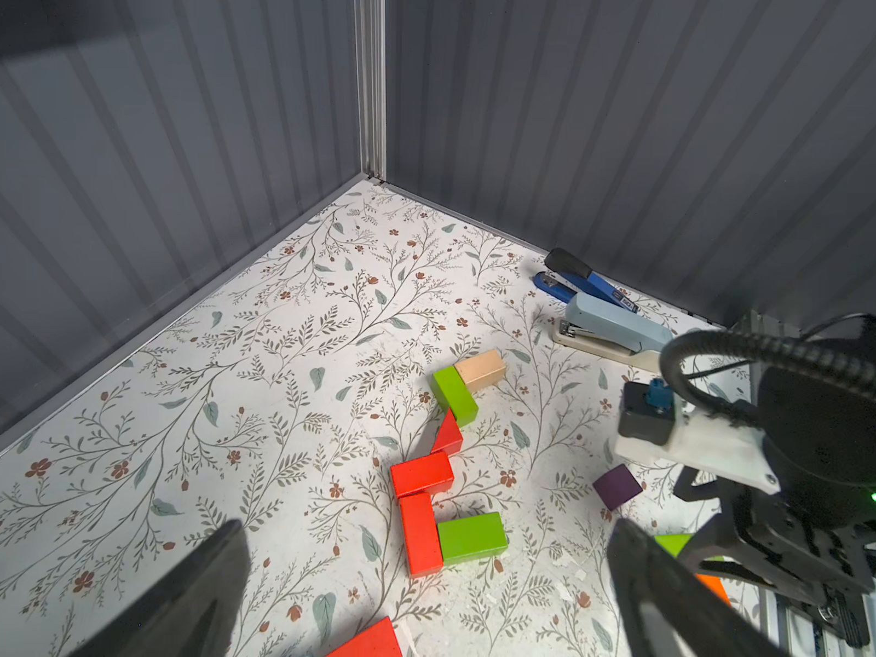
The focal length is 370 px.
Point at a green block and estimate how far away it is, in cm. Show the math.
Position in the image: (472, 537)
Edge pixels: (440, 544), (504, 532)
Size in the image = √((504 - 440)² + (544 - 532)²) = 65 px
Actual size ≈ 5.9 cm
Distance from the camera = focal length × actual size / size in the image = 370 × 5.9 / 65 = 33.6 cm
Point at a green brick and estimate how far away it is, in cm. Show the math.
Position in the image: (446, 381)
Edge pixels: (439, 372), (469, 423)
Size in the image = √((469 - 439)² + (423 - 372)²) = 59 px
Actual size ≈ 6.4 cm
Distance from the camera = focal length × actual size / size in the image = 370 × 6.4 / 59 = 40.1 cm
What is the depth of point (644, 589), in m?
0.08
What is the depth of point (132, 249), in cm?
44.3
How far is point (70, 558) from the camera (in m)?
0.32
